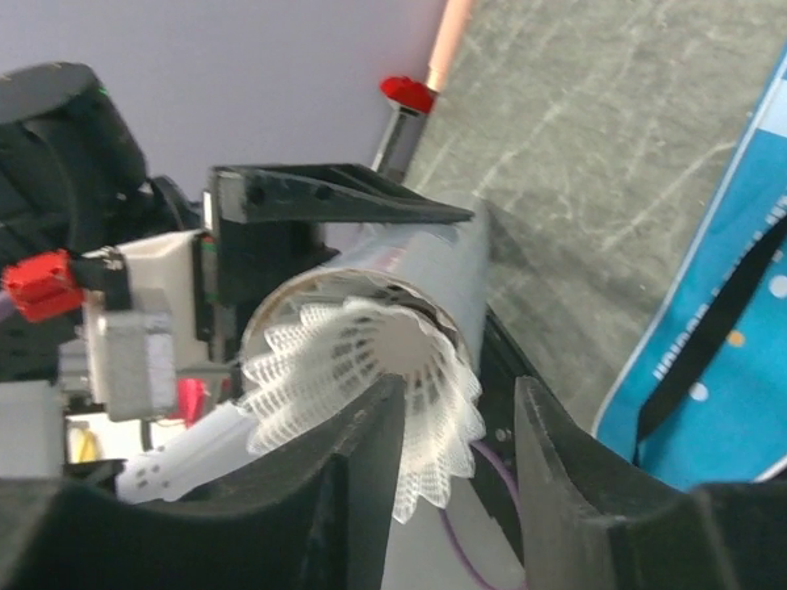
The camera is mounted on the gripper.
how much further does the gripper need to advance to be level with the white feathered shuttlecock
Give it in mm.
25
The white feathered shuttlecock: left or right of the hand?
left
